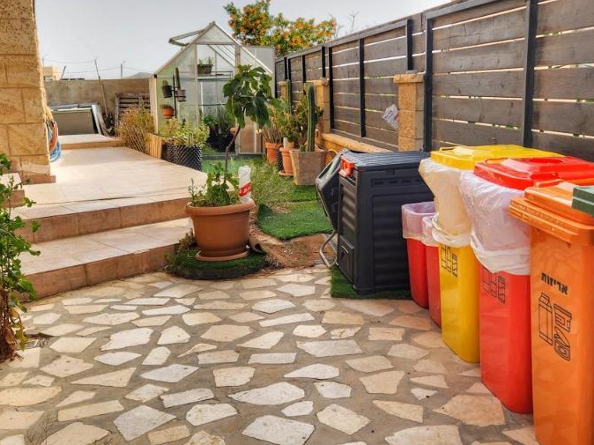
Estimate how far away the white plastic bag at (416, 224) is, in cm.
454.3
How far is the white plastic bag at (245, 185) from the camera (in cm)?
618.0
